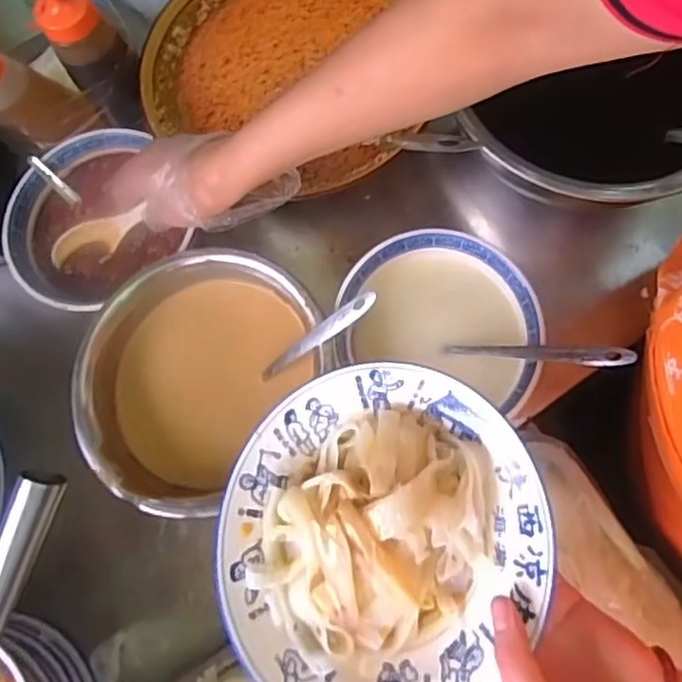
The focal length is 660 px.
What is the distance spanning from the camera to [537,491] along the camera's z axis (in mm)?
430

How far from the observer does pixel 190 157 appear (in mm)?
492

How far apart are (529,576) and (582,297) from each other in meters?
0.343

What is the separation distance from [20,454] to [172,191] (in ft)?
1.171

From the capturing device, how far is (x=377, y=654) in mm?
444

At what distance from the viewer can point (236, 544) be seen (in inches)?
17.81

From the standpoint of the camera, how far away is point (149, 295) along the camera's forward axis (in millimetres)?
594

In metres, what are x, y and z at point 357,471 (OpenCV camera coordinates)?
(0.013, 0.075, 0.448)

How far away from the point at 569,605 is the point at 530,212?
0.371 metres

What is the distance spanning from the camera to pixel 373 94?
401mm

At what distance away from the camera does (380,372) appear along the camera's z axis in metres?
0.463

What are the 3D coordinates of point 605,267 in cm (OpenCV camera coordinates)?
(27.6, -8.0, 67.1)

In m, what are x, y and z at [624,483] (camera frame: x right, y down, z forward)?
(0.337, 0.155, 0.822)

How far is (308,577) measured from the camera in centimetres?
43.8

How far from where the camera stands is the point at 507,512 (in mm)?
446

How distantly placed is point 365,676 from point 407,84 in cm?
34.9
